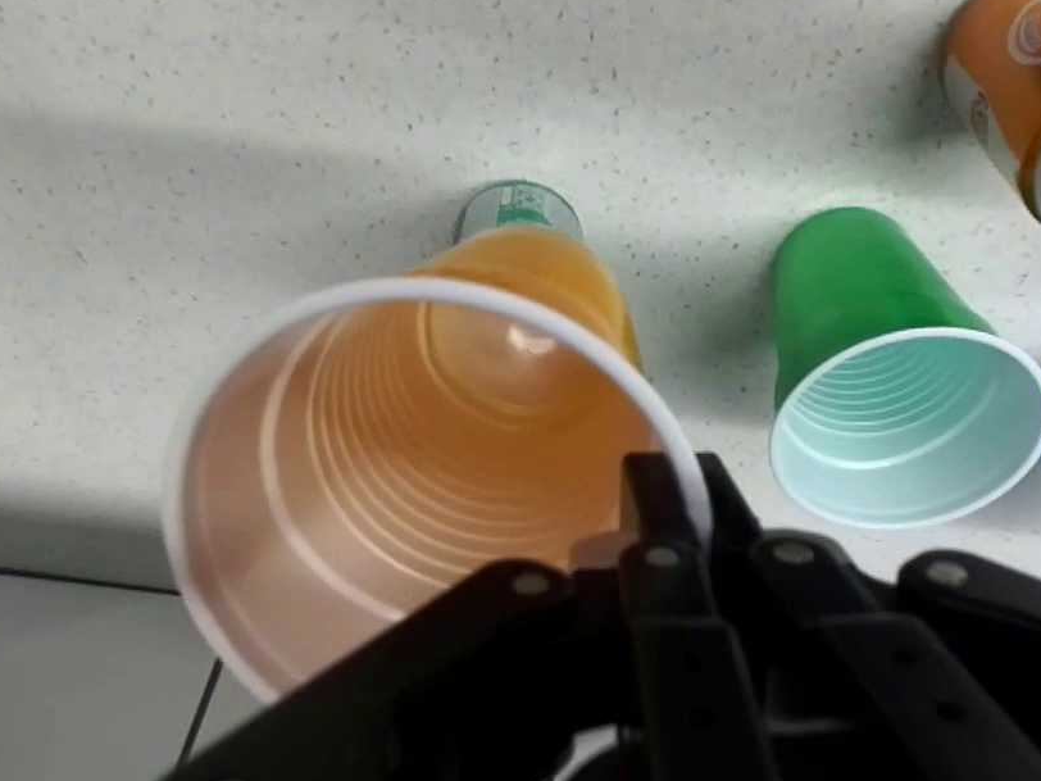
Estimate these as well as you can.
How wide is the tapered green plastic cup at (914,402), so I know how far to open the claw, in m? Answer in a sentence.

The tapered green plastic cup at (914,402) measures 0.114 metres across.

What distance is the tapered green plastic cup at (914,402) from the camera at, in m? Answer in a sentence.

Seen from the camera, the tapered green plastic cup at (914,402) lies at a depth of 0.362 metres.

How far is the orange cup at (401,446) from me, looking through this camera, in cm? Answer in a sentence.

The distance between the lens and the orange cup at (401,446) is 21.5 centimetres.

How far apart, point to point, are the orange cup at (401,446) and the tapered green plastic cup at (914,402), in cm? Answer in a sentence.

Going straight from the orange cup at (401,446) to the tapered green plastic cup at (914,402) covers 23.5 centimetres.

